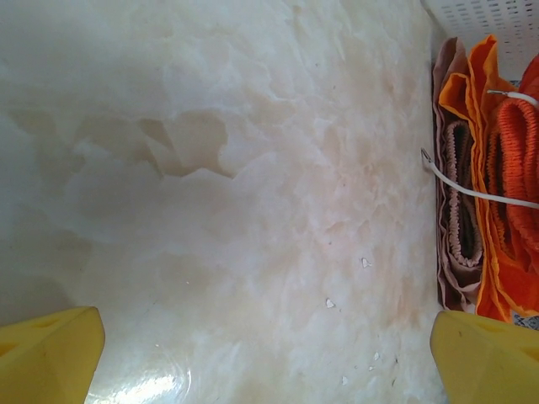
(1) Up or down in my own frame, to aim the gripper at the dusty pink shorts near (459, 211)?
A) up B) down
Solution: B
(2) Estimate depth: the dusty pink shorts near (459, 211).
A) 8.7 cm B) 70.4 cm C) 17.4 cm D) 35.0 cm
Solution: D
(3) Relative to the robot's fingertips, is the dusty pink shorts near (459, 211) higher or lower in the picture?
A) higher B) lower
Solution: A
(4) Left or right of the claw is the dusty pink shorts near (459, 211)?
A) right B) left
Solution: A
